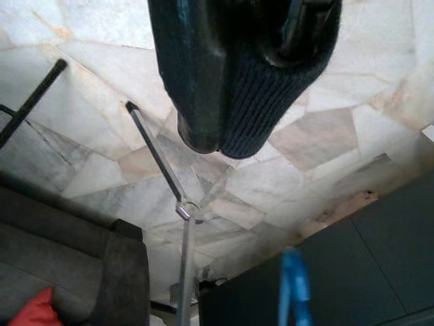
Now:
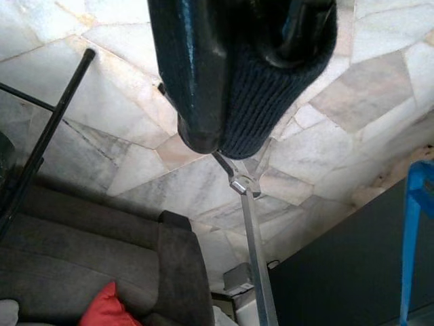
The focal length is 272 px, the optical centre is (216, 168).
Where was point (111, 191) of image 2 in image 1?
[66, 194]
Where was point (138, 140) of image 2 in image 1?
[100, 150]
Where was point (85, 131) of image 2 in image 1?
[46, 134]
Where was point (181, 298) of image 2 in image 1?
[119, 309]
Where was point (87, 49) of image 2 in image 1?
[60, 59]
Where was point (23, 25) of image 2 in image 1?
out of view
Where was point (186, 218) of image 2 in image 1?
[140, 228]
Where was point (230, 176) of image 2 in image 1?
[178, 201]
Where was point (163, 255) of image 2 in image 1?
[108, 264]
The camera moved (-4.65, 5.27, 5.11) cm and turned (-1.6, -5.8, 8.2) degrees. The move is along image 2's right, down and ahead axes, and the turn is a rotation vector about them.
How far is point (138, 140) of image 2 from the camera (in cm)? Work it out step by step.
Same point in image 1: (100, 150)
Lens distortion: small
With the camera's turn undone = (100, 150) rotated by (1.6, 5.8, -8.2) degrees = (129, 157)
Shift in y = 157 - 140 = 17 px
Pixels from centre = 157 - 168 = -11 px
Depth = (focal length * move down - pixels from centre * move ahead) / shift = (272 * 5.27 - (-11) * 5.11) / 17 = (1433.44 - (-56.21)) / 17 = 1489.65 / 17 = 87.6 cm
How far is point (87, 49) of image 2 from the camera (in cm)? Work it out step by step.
Same point in image 1: (60, 59)
Lens distortion: small
With the camera's turn undone = (60, 59) rotated by (1.6, 5.8, -8.2) degrees = (80, 77)
Shift in y = 77 - 49 = 28 px
Pixels from centre = 77 - 168 = -91 px
Depth = (focal length * move down - pixels from centre * move ahead) / shift = (272 * 5.27 - (-91) * 5.11) / 28 = (1433.44 - (-465.01)) / 28 = 1898.45 / 28 = 67.8 cm
